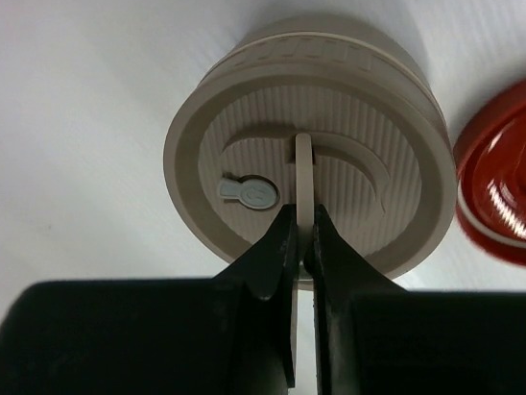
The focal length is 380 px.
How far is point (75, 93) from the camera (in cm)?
21.1
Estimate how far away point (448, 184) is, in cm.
13.3
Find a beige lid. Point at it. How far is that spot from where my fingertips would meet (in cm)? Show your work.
Where the fingertips would meet: pixel (303, 213), depth ≈ 14.9 cm
Beige lid: pixel (325, 77), depth ≈ 11.8 cm
Ahead = object depth − fingertip depth = 11.8 − 14.9 = -3.1 cm
Right of the fingertips ≈ 0.7 cm
Down from the fingertips ≈ -4.7 cm
Straight-line distance = √(ahead² + right² + down²) = √((-3.1)² + 0.7² + (-4.7)²) = 5.7 cm
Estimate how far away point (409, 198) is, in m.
0.144
